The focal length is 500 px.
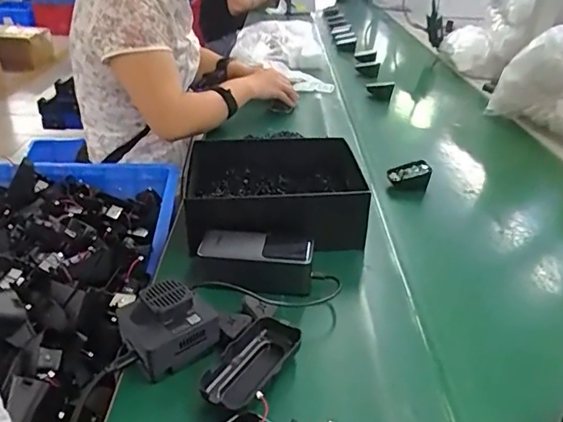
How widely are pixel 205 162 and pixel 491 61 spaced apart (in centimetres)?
117.8

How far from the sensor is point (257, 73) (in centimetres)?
114.3

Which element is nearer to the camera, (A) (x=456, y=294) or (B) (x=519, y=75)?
(B) (x=519, y=75)

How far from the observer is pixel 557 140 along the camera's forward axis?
1.164 metres

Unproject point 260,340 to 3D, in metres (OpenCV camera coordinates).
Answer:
(-0.021, 0.131, 0.499)

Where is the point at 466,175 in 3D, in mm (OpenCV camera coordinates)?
(426, -83, 1144)

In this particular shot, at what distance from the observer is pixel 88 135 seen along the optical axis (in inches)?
41.90

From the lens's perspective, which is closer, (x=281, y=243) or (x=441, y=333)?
(x=281, y=243)

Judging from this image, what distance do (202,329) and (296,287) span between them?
0.136 metres

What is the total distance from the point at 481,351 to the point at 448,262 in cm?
25.7

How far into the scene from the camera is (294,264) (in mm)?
550

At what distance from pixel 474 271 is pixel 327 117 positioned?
536 mm

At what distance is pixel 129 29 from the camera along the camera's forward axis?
35.03 inches

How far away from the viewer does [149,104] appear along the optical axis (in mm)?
933

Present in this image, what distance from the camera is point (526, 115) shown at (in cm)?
113.8

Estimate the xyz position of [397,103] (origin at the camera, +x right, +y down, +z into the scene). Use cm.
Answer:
(33.3, -31.0, 142.1)

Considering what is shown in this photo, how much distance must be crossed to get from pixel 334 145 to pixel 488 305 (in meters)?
0.762

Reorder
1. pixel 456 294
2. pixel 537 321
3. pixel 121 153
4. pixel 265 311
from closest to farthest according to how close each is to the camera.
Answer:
pixel 265 311, pixel 121 153, pixel 537 321, pixel 456 294

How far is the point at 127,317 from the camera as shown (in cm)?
47.3

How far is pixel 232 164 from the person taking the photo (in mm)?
768

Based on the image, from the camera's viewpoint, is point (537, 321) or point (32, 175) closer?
point (32, 175)

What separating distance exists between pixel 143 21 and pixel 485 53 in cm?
110.7

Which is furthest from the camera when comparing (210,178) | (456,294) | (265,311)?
(456,294)
